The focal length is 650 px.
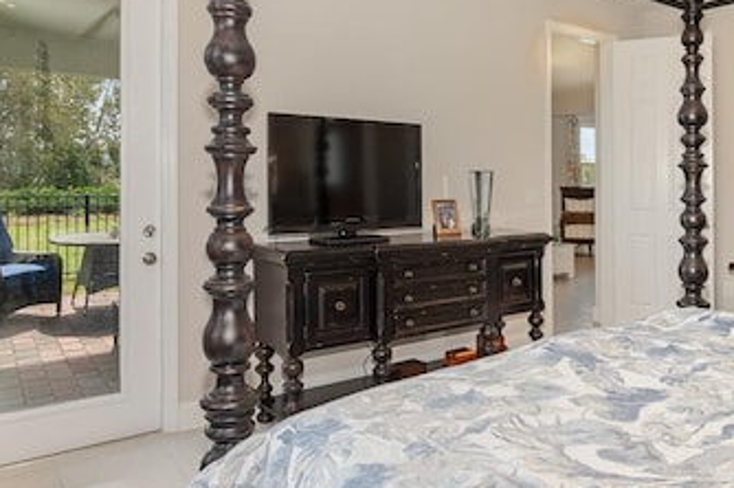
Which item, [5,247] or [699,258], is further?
[5,247]

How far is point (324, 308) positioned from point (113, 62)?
149 cm

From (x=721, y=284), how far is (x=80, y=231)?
4239 millimetres

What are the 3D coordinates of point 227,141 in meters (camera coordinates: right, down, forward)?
(-0.33, -0.25, 1.58)

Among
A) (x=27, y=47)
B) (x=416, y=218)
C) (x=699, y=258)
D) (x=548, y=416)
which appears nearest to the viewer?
(x=548, y=416)

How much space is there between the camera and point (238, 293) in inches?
61.6

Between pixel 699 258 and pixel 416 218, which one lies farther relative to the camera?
pixel 416 218

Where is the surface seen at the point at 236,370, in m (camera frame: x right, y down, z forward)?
(-0.30, 0.29, 1.57)

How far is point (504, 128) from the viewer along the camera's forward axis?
4.24 metres

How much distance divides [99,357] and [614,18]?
424 cm

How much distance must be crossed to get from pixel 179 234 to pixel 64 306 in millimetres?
574

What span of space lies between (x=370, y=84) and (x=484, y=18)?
1031 millimetres

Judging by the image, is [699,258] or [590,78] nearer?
[699,258]

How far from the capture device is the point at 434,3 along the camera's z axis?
3.89 meters

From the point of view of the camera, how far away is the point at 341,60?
3.57 metres

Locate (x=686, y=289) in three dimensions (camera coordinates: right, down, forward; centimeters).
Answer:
(120, 17, 234)

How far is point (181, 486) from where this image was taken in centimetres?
268

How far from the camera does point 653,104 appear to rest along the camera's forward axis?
4.56 metres

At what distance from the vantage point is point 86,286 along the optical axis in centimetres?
306

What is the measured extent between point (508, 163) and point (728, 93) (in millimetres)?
1814

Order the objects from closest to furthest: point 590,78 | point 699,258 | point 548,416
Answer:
point 548,416
point 699,258
point 590,78

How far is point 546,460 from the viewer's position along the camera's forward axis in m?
1.06

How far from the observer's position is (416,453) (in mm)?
1093
